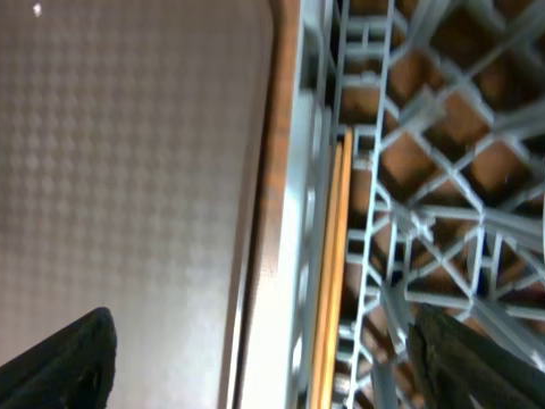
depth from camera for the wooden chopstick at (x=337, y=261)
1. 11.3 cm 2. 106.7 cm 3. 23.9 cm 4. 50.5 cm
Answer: 3
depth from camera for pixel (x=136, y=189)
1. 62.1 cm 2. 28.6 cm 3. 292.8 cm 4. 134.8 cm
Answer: 2
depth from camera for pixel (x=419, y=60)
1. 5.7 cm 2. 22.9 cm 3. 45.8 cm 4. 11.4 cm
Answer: 2
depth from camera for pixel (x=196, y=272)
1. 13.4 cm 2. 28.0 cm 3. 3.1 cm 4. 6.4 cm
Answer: 2
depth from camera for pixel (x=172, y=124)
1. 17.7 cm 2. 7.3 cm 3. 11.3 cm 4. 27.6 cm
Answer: 4
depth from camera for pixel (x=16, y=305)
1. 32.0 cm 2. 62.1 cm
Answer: 1
